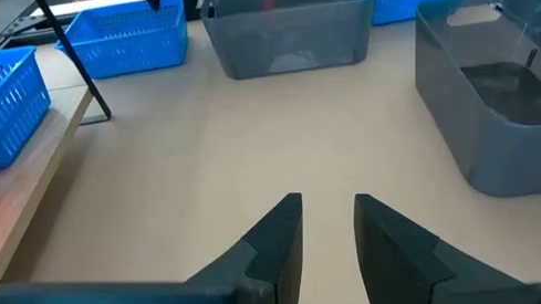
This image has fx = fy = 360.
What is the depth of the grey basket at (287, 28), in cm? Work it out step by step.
Real size ~ 20.2 cm
Edges: (210, 39), (372, 6)
Size in pixels = sqrt((372 - 210)**2 + (39 - 6)**2) = 165 px
Distance from the camera = focal length * real size / size in pixels = 360 * 20.2 / 165 = 44.1 cm
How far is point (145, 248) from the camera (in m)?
0.31
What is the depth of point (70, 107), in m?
0.40
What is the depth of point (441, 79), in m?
0.35
